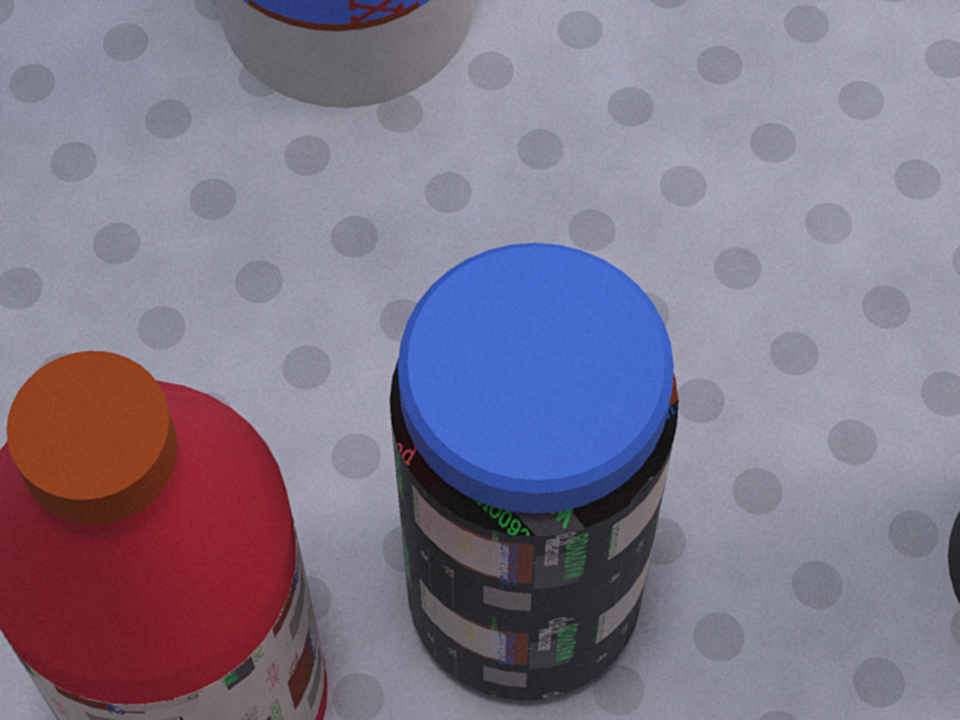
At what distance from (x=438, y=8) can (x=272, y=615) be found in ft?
0.720

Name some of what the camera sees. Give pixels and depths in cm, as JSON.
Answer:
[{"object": "bottle", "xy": [150, 553], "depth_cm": 42.6}]

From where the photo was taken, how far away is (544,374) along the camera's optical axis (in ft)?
1.460

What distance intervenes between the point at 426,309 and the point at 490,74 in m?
0.208

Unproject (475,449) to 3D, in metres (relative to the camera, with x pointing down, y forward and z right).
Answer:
(0.018, 0.438, -0.001)

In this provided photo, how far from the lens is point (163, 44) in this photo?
0.650m

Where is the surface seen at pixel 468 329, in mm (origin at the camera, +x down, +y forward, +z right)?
(-6, 449, -2)

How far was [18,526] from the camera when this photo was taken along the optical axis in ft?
1.418

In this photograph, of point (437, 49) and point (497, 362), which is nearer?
point (497, 362)

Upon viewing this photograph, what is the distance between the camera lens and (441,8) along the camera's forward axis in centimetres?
61.8

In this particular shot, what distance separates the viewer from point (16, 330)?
61.1cm

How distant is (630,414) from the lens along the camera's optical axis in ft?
1.448

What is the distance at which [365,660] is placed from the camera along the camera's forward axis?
1.872 feet

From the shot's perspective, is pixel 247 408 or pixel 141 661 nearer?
pixel 141 661

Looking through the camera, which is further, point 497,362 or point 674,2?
point 674,2

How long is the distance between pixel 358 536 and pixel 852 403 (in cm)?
13.9

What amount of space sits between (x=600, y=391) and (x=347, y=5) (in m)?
0.191

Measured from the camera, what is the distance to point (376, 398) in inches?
23.69
